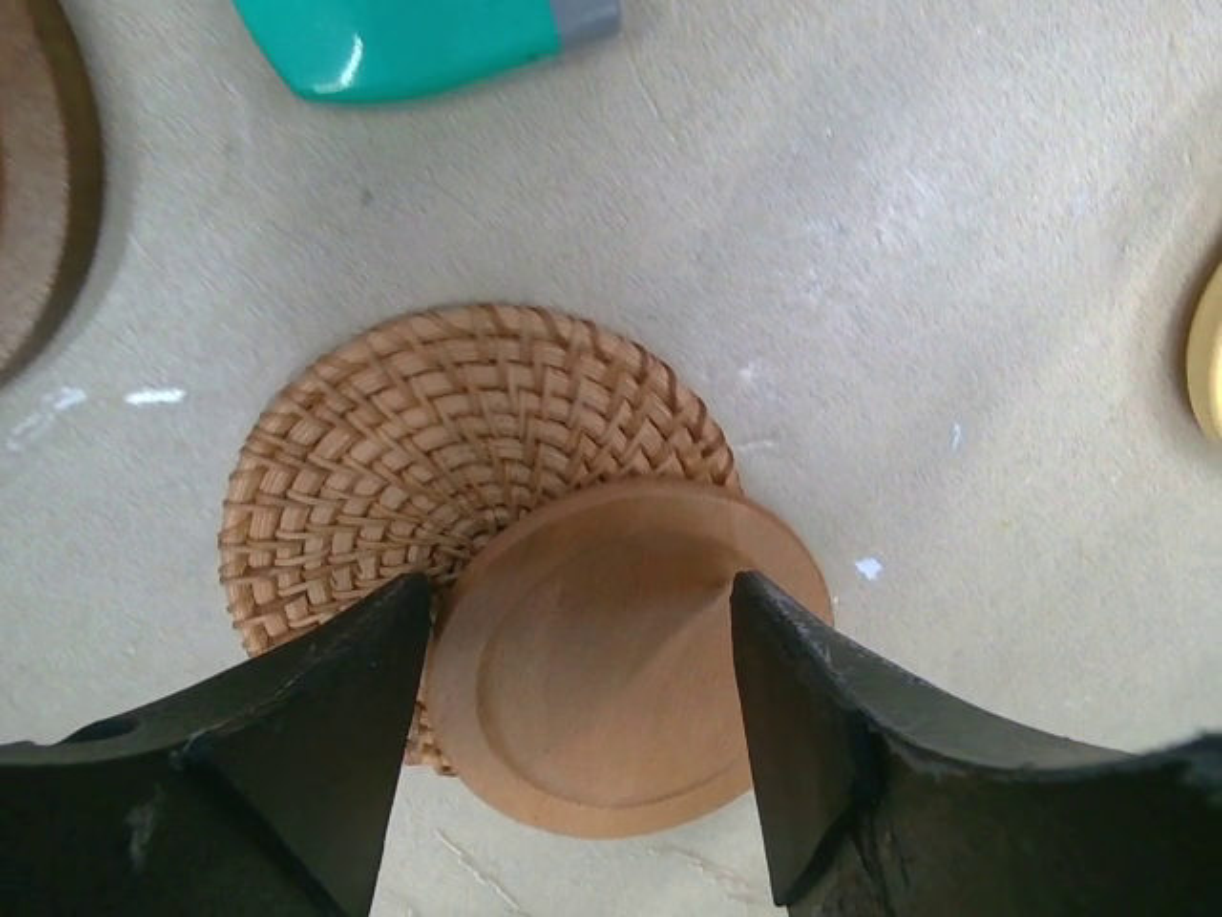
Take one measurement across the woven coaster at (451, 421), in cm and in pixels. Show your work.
Physical size: about 9.2 cm
Edge pixels: (223, 521), (670, 370)
Size in the image = sqrt((670 - 223)^2 + (521 - 370)^2) = 472 px
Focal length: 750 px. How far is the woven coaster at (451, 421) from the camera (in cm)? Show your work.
Distance from the camera = focal length * physical size / size in the image = 750 * 9.2 / 472 = 14.6 cm
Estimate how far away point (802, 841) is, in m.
0.097
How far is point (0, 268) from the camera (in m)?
0.115
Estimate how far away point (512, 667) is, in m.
0.154
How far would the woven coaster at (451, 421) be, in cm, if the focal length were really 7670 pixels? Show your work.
Distance from the camera = focal length * physical size / size in the image = 7670 * 9.2 / 472 = 149.5 cm
